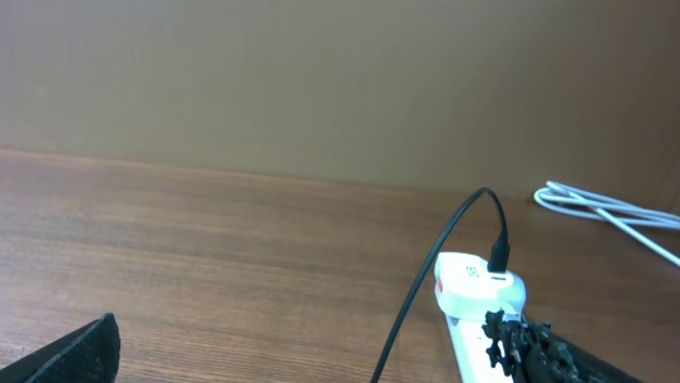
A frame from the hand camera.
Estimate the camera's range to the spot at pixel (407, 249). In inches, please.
18.8
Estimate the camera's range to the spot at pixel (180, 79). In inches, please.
22.7
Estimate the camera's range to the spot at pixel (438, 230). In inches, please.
20.8
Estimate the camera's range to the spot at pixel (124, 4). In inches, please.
21.0
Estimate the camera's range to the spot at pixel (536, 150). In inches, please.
24.2
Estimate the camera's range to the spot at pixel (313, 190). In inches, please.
23.6
